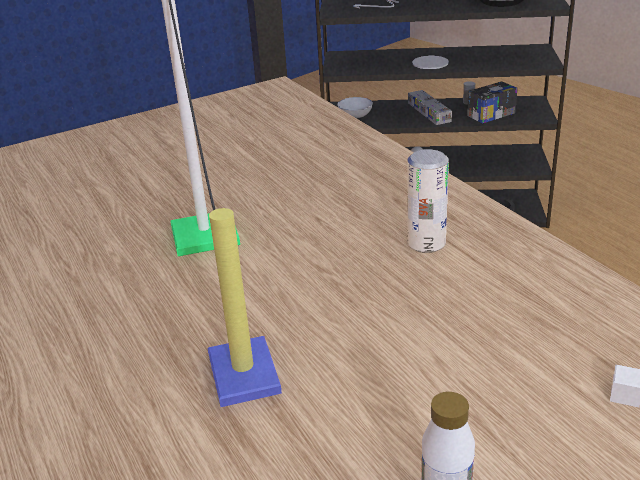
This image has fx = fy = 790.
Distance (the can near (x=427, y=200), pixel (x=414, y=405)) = 30.2 centimeters.
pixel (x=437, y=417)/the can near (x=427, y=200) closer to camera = Pixel (x=437, y=417).
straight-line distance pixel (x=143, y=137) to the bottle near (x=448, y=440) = 99.5 centimeters.
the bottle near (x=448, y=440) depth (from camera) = 63.0 centimeters.
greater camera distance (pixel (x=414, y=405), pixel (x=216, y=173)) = Pixel (x=216, y=173).
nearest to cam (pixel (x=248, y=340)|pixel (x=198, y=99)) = Pixel (x=248, y=340).
